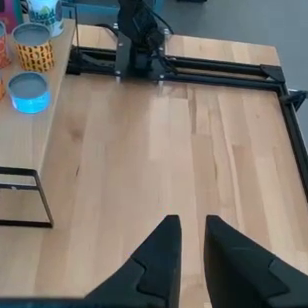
[request] Does the blue-tinted can located at x=28, y=92 measure wider than 12 cm across?
[reply] no
[request] what is distance between the blue-tinted can located at x=28, y=92 and the white-and-green can located at x=44, y=11
[reply] 17.4 cm
[request] Between the bench located at x=176, y=146 and the blue-tinted can located at x=28, y=92, what's closest to the camera?
[reply] the blue-tinted can
[request] Which of these is closer to the viewer: the white-and-green can located at x=44, y=11 or the shelf located at x=7, y=137?
[reply] the shelf
